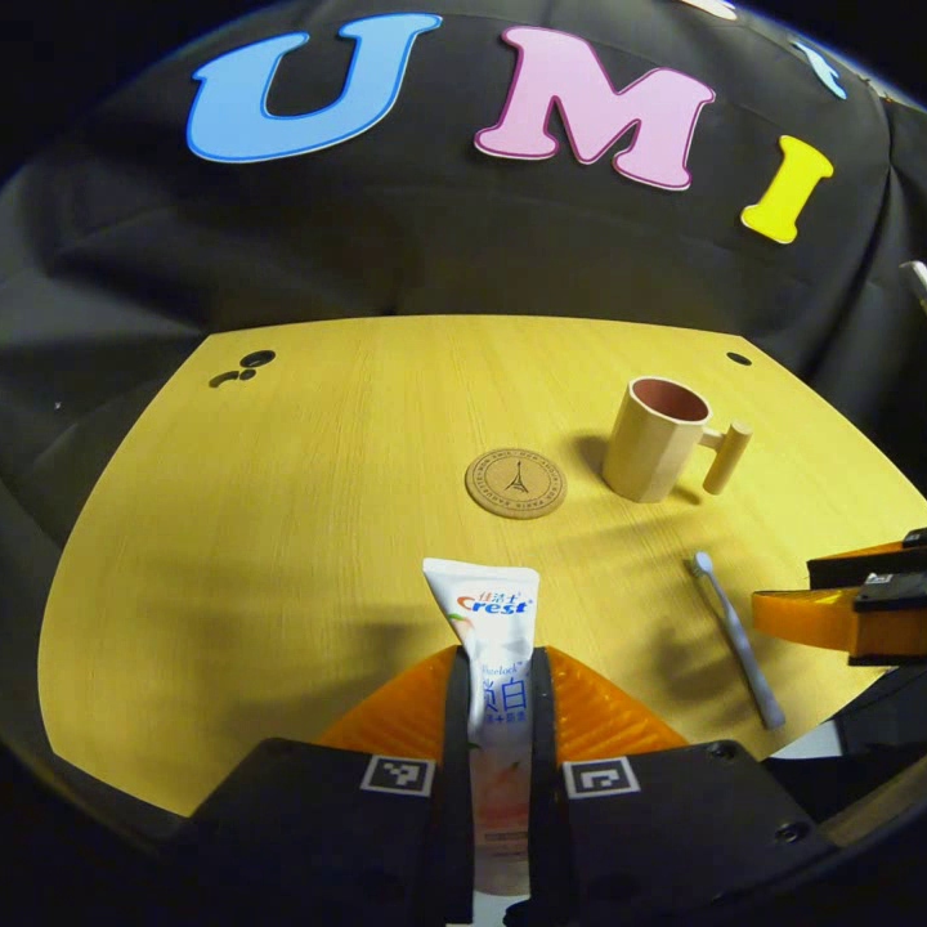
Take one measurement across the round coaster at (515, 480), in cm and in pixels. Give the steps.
True size: about 8.8 cm
Edges: (466, 476), (564, 490)
Size in the image = sqrt((564 - 466)^2 + (490 - 476)^2) = 99 px
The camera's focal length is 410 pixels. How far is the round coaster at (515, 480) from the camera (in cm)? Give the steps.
Depth = focal length * true size / size in the image = 410 * 8.8 / 99 = 36.4 cm
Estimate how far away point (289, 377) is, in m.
0.45
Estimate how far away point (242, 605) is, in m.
0.23
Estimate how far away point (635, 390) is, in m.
0.35
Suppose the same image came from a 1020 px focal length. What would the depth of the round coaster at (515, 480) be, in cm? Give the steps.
Depth = focal length * true size / size in the image = 1020 * 8.8 / 99 = 90.7 cm
